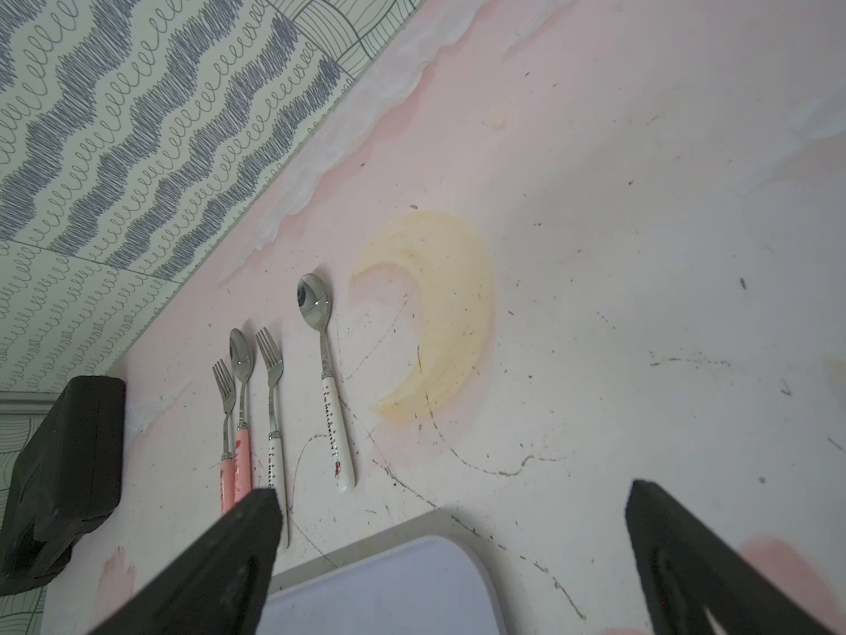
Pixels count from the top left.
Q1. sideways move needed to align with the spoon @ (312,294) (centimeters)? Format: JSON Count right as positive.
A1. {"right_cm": -12.4}

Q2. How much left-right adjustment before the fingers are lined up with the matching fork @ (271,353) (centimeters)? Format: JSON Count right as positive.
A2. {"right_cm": -17.9}

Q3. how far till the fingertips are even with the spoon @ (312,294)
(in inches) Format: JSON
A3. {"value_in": 9.4}

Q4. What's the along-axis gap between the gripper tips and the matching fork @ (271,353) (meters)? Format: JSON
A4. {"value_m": 0.246}

